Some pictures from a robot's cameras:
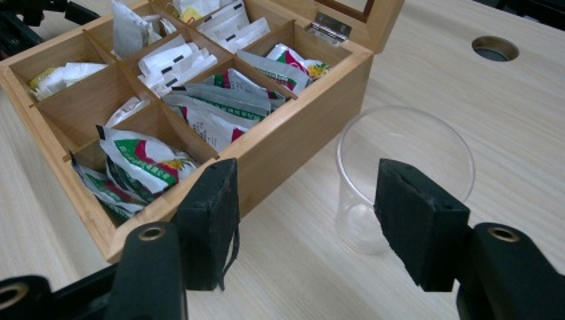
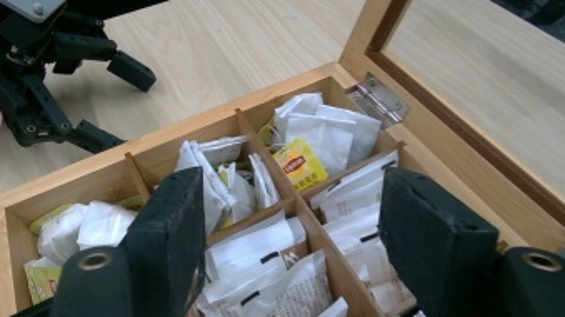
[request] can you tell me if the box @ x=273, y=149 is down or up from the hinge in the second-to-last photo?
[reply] down
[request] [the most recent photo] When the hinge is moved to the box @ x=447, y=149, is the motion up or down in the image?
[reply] down
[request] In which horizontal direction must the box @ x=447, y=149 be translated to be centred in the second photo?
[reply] left
